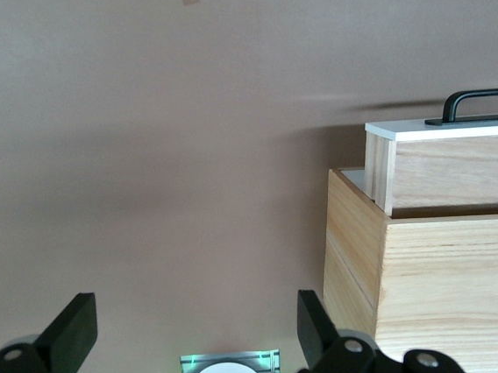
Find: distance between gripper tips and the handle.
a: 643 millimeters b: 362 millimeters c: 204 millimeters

b

